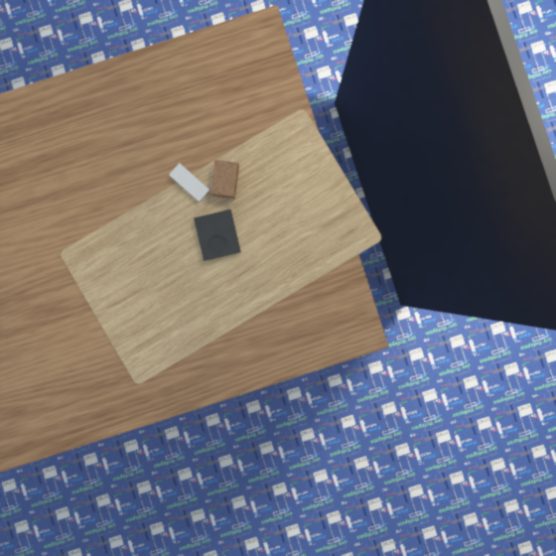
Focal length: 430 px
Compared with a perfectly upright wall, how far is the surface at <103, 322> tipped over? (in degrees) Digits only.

87

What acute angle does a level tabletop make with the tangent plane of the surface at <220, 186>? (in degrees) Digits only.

0

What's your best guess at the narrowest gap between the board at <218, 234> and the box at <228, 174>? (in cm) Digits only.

2.5

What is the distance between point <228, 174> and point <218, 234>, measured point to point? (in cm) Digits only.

13.1

